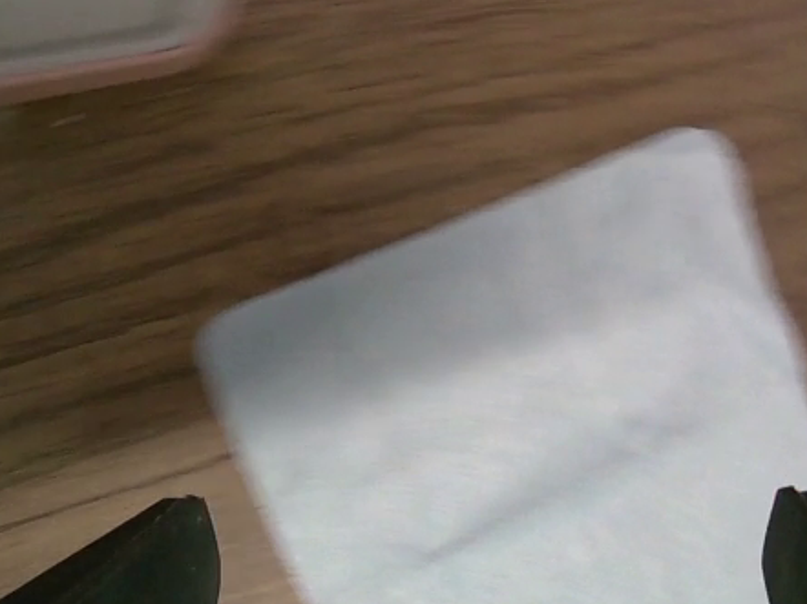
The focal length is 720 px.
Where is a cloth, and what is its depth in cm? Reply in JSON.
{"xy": [517, 435], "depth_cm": 17.4}
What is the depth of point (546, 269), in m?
0.177
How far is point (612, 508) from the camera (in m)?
0.183
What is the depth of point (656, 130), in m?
0.186
